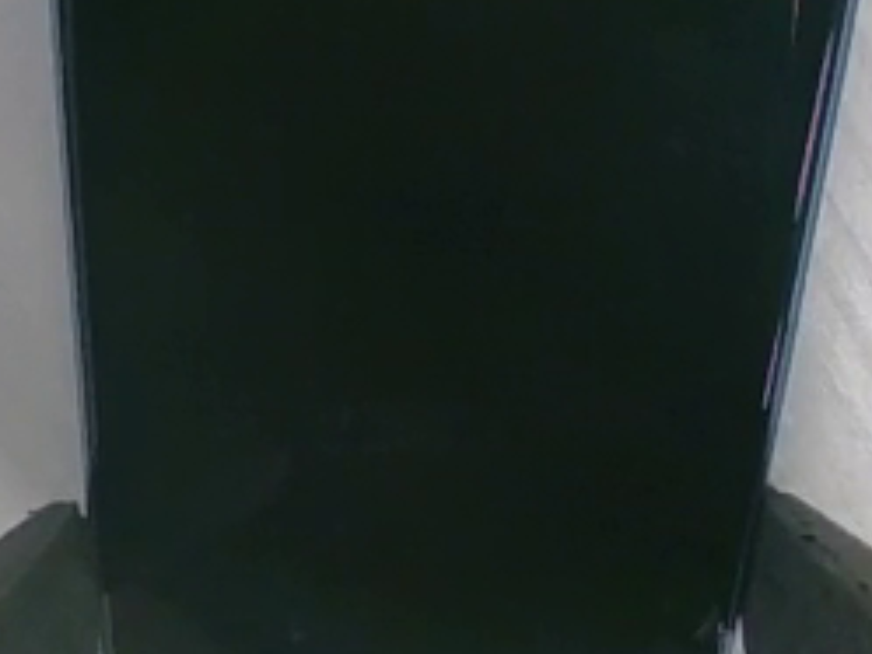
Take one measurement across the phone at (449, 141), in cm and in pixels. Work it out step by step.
Physical size ≈ 6.9 cm
Edges: (68, 141), (821, 141)
Size in the image = 821 - 68 = 753 px
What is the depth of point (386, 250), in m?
0.13
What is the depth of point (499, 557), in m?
0.14
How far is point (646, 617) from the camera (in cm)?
14.5
